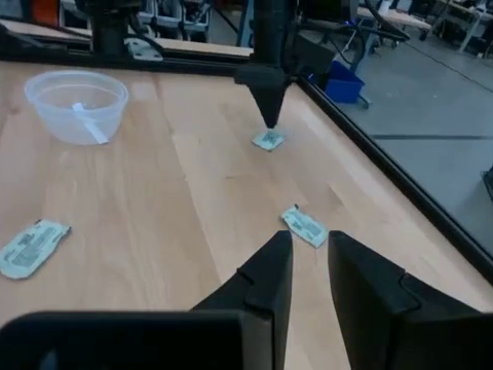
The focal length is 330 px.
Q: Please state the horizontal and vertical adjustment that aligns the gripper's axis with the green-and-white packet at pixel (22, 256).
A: 21.5 cm to the left, 9.0 cm down
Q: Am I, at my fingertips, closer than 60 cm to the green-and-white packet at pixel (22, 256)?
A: Yep
